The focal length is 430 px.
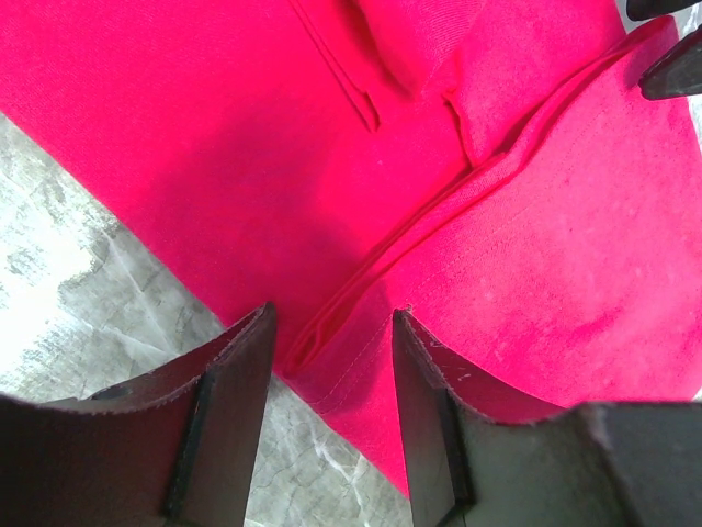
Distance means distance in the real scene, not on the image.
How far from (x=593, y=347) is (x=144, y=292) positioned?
194 millimetres

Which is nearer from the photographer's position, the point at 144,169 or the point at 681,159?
the point at 144,169

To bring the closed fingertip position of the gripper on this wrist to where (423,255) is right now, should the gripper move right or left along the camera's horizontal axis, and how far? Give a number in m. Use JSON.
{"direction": "right", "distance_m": 0.034}

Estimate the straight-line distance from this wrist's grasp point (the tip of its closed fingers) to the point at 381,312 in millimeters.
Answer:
20

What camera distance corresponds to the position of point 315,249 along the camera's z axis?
6.03 inches

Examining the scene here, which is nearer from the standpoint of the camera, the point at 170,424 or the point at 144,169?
the point at 170,424

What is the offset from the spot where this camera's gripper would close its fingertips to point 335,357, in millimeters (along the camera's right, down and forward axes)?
(1, 14, 1)

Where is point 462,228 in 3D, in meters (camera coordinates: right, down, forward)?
(0.043, -0.014, 0.165)

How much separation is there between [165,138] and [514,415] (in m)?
0.120

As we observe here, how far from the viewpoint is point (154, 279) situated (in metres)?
0.138

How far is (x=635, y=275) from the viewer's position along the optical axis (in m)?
0.208

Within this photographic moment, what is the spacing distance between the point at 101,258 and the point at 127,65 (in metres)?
0.057

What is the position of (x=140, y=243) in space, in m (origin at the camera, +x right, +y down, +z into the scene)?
(-0.066, -0.007, 0.135)

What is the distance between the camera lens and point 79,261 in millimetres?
129

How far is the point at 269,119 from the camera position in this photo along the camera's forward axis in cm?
13.9

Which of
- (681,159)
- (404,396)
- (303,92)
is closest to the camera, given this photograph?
(404,396)

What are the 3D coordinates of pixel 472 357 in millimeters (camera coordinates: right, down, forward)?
(51, 38, 180)

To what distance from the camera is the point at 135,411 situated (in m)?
0.057

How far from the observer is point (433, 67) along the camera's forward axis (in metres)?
0.122

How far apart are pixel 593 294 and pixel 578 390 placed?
4.5 centimetres

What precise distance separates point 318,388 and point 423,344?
2.23 inches

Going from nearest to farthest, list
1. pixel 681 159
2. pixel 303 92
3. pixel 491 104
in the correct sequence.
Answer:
pixel 303 92 < pixel 491 104 < pixel 681 159

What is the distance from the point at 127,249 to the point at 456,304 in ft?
0.396

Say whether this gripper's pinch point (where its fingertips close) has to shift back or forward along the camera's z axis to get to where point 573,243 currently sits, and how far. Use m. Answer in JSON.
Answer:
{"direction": "forward", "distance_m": 0.039}

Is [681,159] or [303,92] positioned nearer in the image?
[303,92]

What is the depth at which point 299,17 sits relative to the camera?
5.37 inches

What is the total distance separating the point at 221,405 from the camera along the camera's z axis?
0.290 ft
